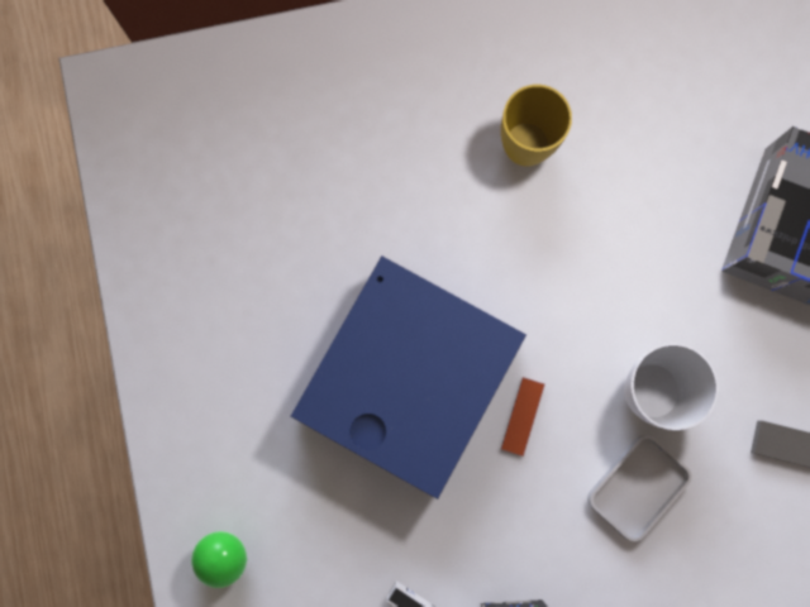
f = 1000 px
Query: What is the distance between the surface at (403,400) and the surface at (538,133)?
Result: around 260 mm
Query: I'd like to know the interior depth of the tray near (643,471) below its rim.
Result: around 12 mm
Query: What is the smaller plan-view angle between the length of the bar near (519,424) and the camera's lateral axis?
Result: around 72°
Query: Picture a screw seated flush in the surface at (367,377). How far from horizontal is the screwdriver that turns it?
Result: around 90°
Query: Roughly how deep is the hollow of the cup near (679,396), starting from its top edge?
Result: around 69 mm
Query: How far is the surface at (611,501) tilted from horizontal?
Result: around 0°
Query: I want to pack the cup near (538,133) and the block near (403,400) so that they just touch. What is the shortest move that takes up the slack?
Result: around 124 mm
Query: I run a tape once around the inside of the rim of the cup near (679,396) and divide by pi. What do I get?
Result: around 62 mm
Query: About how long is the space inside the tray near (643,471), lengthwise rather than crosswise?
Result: around 70 mm
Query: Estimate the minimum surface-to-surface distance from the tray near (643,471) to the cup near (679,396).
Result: around 12 mm
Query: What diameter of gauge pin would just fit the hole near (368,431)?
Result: around 27 mm
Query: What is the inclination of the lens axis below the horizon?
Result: around 82°
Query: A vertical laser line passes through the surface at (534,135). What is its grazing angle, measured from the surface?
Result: around 89°
